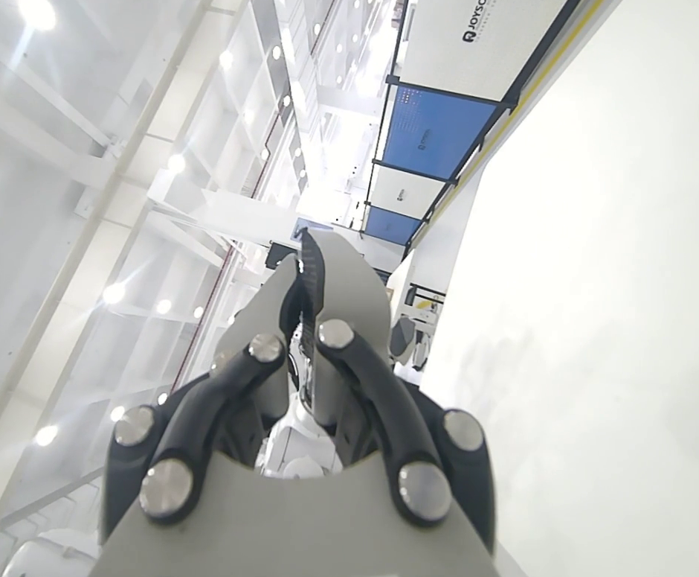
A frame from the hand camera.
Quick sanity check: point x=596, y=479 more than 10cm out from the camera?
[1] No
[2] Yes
2
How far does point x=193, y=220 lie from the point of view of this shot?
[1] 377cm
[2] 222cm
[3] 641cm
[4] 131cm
1
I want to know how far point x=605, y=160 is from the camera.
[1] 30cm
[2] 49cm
1
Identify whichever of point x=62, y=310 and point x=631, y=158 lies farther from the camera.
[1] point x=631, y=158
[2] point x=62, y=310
2
